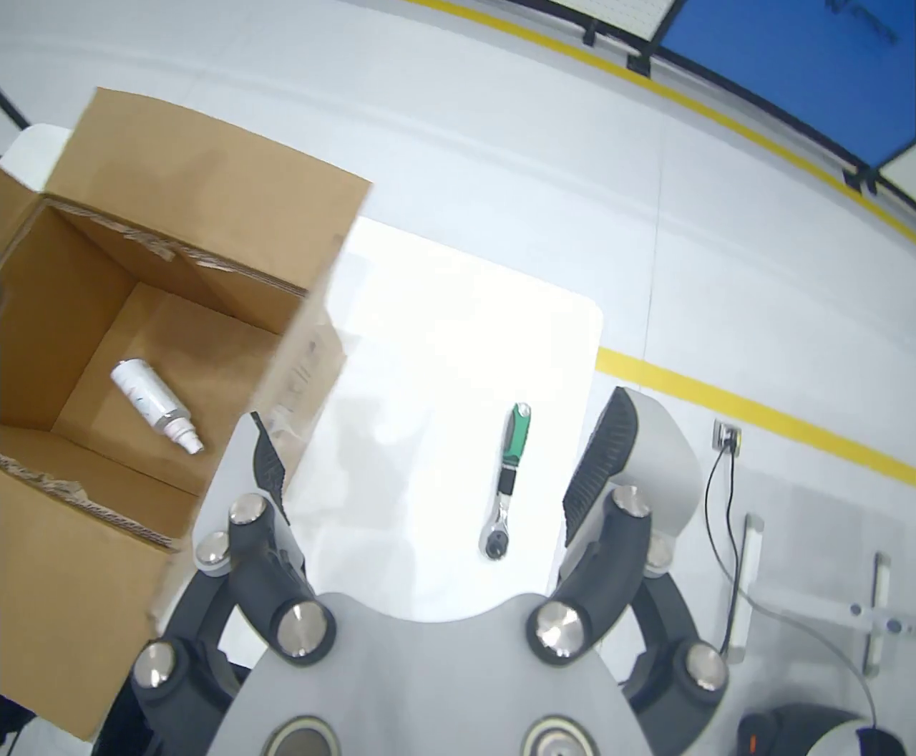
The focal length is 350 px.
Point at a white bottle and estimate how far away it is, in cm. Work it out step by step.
Location: (154, 400)
Edges: (120, 361), (198, 451)
Size in pixels = √((198 − 120)² + (451 − 361)²) = 119 px
Actual size ≈ 13.8 cm
Depth = focal length × actual size ÷ size in pixels = 350 × 13.8 ÷ 119 = 40.6 cm
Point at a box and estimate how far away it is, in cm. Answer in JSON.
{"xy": [176, 237], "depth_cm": 29.7}
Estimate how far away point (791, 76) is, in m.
1.47
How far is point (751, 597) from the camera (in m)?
1.04
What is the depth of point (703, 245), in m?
1.46
